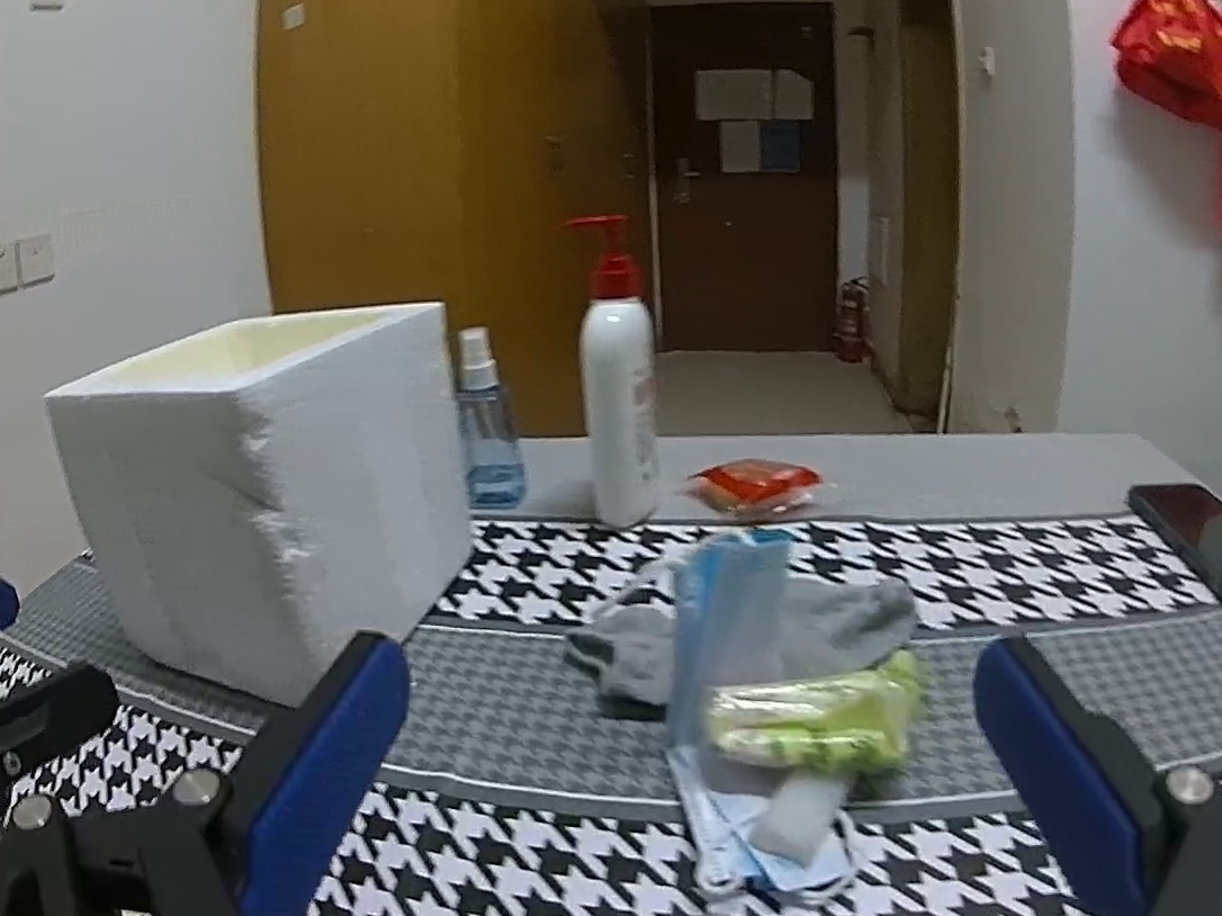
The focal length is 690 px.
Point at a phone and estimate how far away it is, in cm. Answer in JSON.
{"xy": [1219, 547], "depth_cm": 35.2}
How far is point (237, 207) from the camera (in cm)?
135.2
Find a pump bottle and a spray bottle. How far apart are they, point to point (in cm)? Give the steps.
Pump bottle: at (618, 395), depth ≈ 42.6 cm
Spray bottle: at (487, 422), depth ≈ 47.9 cm
Offset across the image ≈ 10.1 cm
Depth offset = 47.9 - 42.6 = 5.3 cm
Distance = √(offset across the image² + depth offset²) = √(10.1² + 5.3²) = 11.4 cm
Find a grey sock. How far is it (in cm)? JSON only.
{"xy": [801, 620], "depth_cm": 32.9}
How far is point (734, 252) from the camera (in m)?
3.866
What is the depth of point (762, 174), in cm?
369.5
